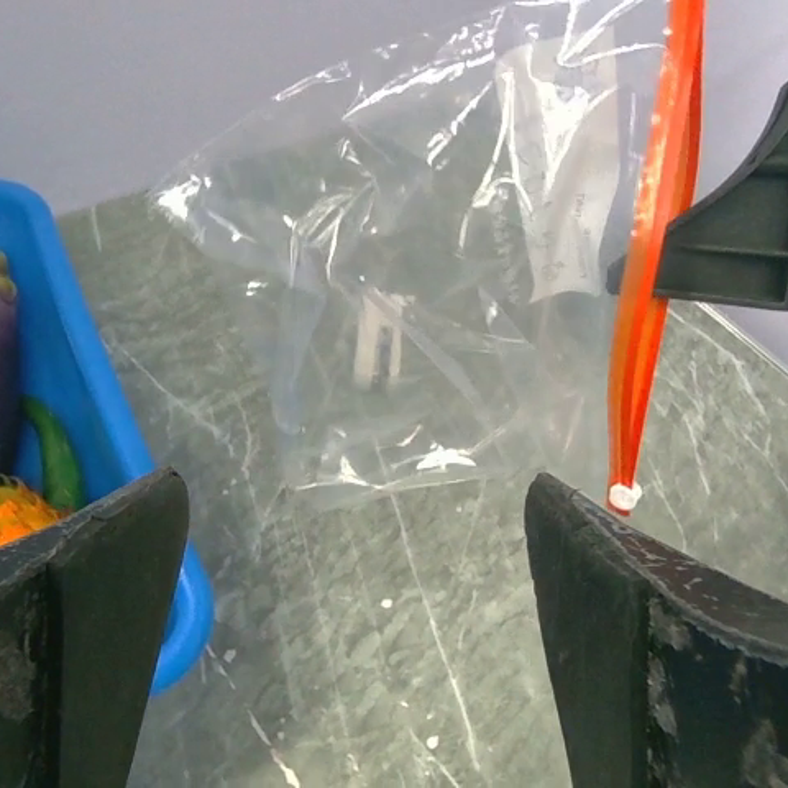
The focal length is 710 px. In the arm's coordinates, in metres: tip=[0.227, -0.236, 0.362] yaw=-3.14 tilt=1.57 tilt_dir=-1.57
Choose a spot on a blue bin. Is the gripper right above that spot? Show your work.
Blue bin: pixel (89, 380)
Where the gripper would land: below the picture
Gap right in the picture ≈ -0.136 m
Gap up in the picture ≈ 0.192 m
Picture right, in the arm's axes = (cos(yaw), sin(yaw)) = (cos(-3.14), sin(-3.14)) = (-1.000, -0.002)
Picture up, in the arm's axes = (-sin(yaw), cos(yaw)) = (0.002, -1.000)
Move = gap right * picture right + gap up * picture up = -0.136 * (-1.000, -0.002) + 0.192 * (0.002, -1.000) = (0.136, -0.192) m
New position = tip + move = (0.227, -0.236) + (0.136, -0.192) = (0.363, -0.428) m
Length of the move = sqrt(0.136^2 + (-0.192)^2) = 0.235 m
Lined up (within 0.02 m)? 0.235 >= 0.02, so no
